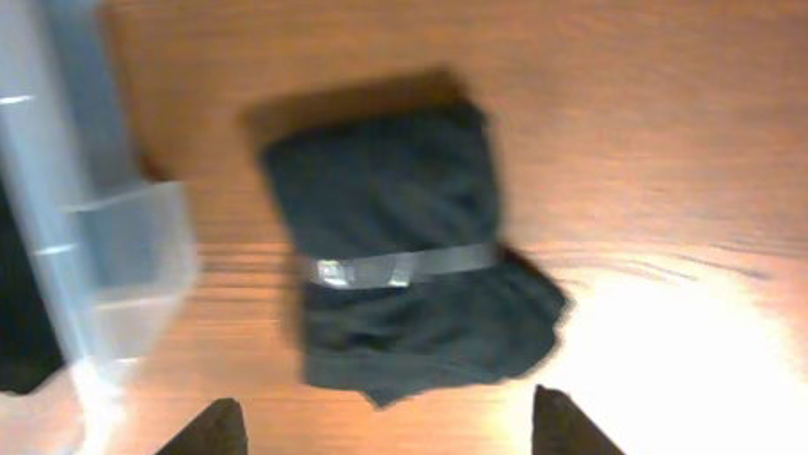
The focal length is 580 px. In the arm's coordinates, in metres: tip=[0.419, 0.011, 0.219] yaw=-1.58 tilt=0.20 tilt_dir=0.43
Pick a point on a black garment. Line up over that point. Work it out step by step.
Black garment: pixel (386, 187)
Going straight down, the gripper lands at: (399, 192)
Offset right in the picture ≈ -0.007 m
Offset up in the picture ≈ 0.002 m
Picture right, in the arm's axes = (cos(yaw), sin(yaw)) = (cos(-1.58), sin(-1.58)) = (-0.009, -1.000)
Picture up, in the arm's axes = (-sin(yaw), cos(yaw)) = (1.000, -0.009)
Move = offset right × picture right + offset up × picture up = -0.007 × (-0.009, -1.000) + 0.002 × (1.000, -0.009) = (0.002, 0.007) m
New position = tip + move = (0.419, 0.011) + (0.002, 0.007) = (0.421, 0.018) m
Distance to move = √(0.002² + 0.007²) = 0.007 m
Lined up before moving (within 0.02 m)? 0.007 < 0.02, so yes
